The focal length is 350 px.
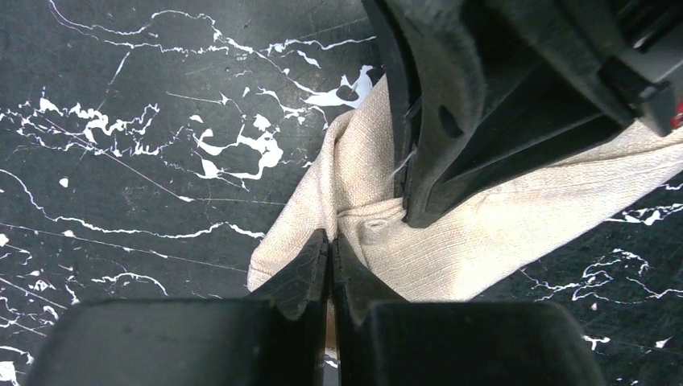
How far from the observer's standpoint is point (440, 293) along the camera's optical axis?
15.4 cm

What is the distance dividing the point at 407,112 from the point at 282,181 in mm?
83

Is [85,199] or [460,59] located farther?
[85,199]

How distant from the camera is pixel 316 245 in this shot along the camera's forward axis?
12.3cm

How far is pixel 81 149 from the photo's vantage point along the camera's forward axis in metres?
0.166

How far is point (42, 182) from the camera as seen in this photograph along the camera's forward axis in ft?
0.560

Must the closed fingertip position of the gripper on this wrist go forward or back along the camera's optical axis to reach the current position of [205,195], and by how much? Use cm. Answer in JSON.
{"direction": "forward", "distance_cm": 2.0}

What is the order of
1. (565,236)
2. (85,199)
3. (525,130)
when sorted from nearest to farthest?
1. (525,130)
2. (565,236)
3. (85,199)

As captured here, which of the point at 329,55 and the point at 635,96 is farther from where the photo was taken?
the point at 329,55

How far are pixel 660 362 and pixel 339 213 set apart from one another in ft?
0.630

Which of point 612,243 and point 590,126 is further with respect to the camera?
point 612,243

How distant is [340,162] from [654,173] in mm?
127

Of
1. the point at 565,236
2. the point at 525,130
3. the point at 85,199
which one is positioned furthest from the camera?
the point at 85,199

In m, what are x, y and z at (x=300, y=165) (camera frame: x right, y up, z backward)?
(-0.016, 0.015, -0.165)

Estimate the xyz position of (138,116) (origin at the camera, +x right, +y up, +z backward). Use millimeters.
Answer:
(-93, 38, -162)

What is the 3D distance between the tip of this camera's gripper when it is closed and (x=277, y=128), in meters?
0.056

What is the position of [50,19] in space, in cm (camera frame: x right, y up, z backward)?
(-12.8, 7.9, -15.4)

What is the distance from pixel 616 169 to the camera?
0.138 meters

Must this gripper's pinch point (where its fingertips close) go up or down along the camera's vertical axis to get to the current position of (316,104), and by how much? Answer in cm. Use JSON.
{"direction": "up", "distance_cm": 5.9}

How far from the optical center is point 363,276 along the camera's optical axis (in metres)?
0.094

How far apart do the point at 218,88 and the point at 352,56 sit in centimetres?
6.2

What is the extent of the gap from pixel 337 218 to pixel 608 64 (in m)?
0.101

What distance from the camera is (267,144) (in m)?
0.164

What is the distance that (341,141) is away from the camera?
14.3cm

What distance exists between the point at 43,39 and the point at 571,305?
28.4 centimetres

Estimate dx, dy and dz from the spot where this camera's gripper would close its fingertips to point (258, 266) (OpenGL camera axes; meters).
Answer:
(-0.032, -0.014, -0.008)

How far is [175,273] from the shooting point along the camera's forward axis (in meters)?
0.179
